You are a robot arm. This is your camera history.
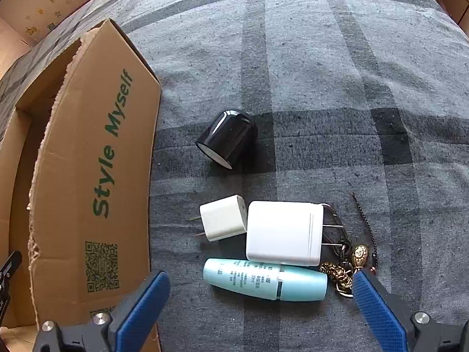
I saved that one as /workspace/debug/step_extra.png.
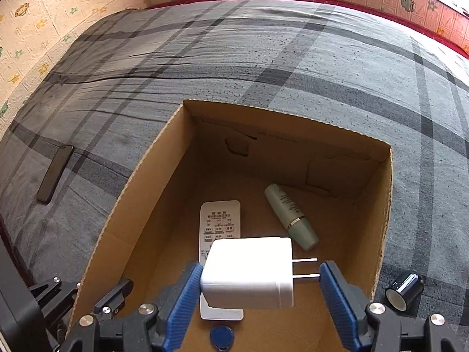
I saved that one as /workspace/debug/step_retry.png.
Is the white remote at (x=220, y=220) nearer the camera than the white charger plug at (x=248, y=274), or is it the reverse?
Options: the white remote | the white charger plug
the white charger plug
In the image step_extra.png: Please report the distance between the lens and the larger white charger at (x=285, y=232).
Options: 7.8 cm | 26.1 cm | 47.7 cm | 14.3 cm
14.3 cm
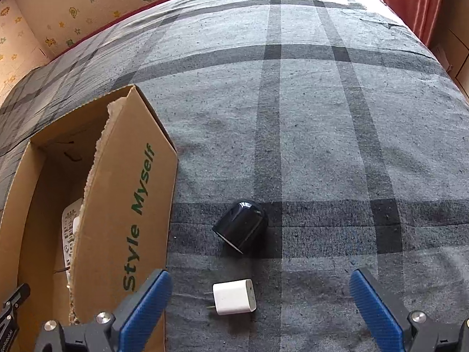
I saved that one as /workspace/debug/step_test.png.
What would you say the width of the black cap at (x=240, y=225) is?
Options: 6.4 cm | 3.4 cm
3.4 cm
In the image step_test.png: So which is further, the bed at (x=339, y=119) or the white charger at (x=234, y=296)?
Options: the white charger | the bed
the bed
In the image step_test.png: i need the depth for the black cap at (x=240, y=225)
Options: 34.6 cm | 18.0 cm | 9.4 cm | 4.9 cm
18.0 cm
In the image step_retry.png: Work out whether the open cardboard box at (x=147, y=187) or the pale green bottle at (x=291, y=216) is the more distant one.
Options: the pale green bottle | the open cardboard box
the pale green bottle
